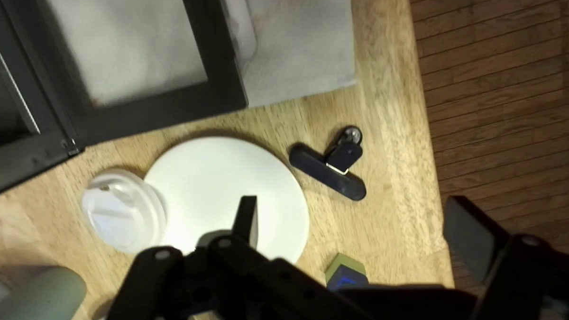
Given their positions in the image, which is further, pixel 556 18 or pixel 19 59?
pixel 556 18

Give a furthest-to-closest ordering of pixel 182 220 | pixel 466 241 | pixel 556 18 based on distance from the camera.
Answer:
pixel 556 18 > pixel 182 220 > pixel 466 241

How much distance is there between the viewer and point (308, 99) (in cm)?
32.5

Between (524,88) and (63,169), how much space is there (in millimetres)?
1376

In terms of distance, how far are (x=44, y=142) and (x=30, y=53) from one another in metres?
0.075

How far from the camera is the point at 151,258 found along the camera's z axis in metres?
0.105

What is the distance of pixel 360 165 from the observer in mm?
343

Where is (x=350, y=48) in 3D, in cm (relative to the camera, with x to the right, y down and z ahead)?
(5.8, -9.9, 30.8)

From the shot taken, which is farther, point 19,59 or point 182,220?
point 182,220

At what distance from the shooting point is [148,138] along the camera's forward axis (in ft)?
1.139

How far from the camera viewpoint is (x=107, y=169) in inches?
14.22

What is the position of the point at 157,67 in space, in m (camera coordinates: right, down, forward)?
(-0.115, -0.084, 0.318)

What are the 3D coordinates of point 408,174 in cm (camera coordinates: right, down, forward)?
(12.2, 1.5, 34.2)

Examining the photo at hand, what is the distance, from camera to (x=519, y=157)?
4.221 feet

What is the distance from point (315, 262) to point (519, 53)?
1.183 meters

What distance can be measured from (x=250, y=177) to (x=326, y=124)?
91 mm

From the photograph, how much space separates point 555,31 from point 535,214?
680 millimetres

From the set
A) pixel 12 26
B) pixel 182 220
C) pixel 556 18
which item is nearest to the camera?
pixel 12 26

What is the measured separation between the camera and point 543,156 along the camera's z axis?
1280mm

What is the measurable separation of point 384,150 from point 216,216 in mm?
183

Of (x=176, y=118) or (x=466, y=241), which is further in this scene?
(x=176, y=118)

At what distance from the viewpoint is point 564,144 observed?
1.259 m

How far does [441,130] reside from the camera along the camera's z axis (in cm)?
126.6
